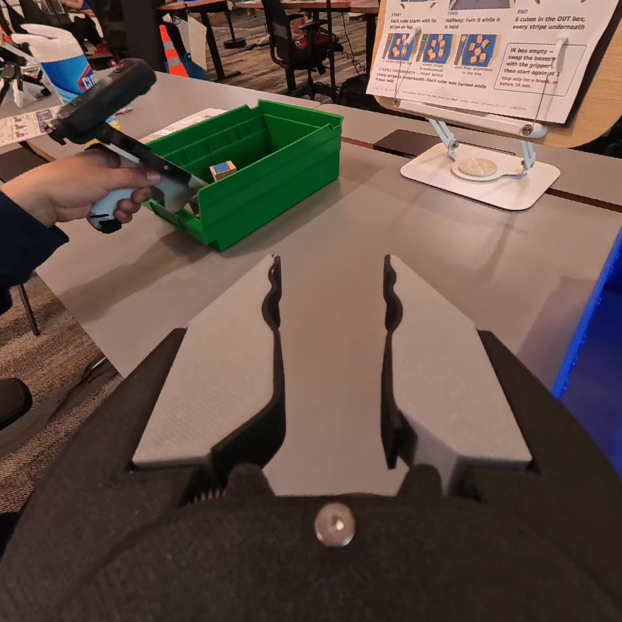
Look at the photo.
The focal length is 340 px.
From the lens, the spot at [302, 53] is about 2.548 meters away.
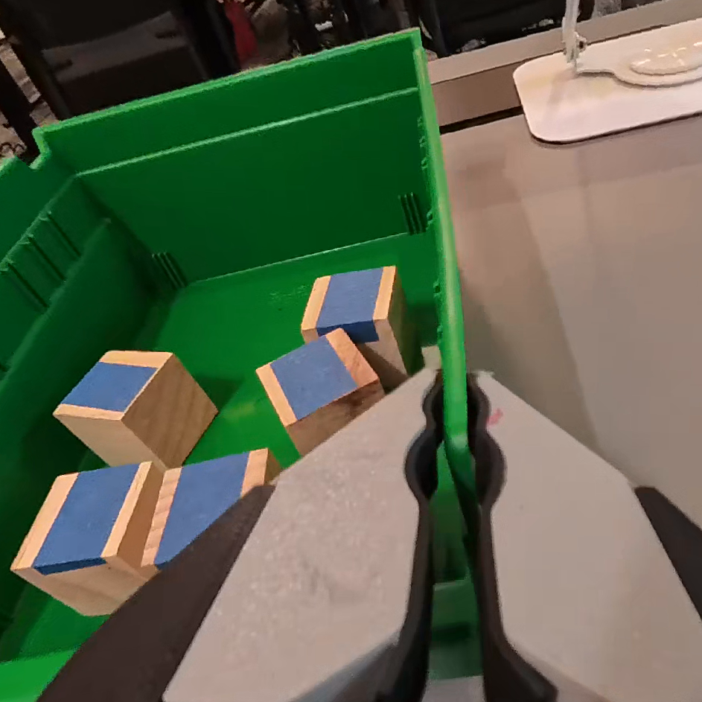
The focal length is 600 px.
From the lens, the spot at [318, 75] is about 0.342 meters away.
